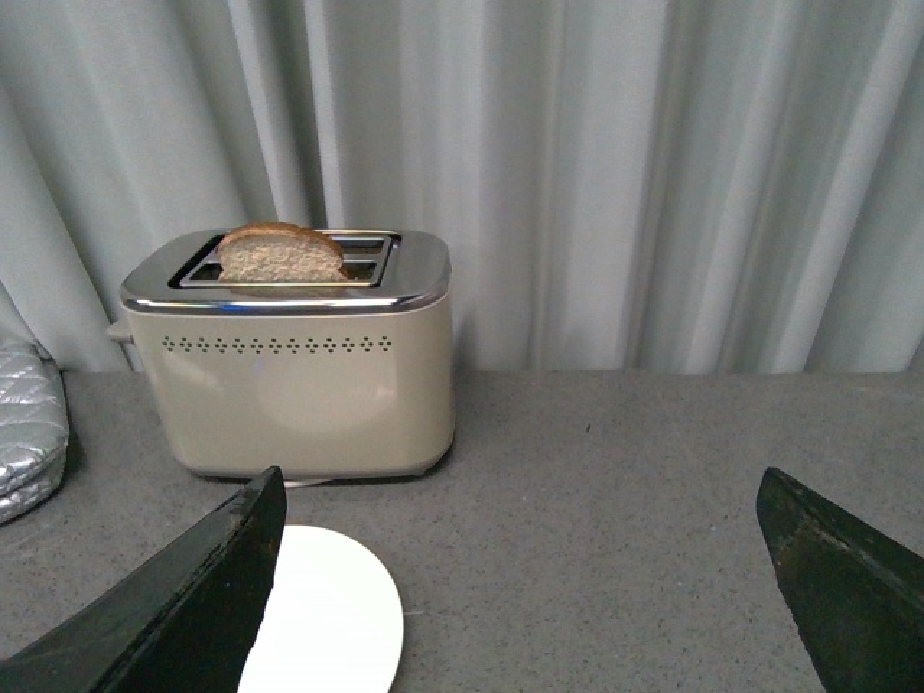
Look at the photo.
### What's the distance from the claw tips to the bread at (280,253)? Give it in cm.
36.5 cm

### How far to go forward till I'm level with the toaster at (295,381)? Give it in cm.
29.5 cm

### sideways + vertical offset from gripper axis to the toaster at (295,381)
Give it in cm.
Left: 13.7 cm / down: 17.0 cm

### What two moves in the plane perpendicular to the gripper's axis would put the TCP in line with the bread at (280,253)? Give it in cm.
Left: 14.3 cm / down: 7.8 cm

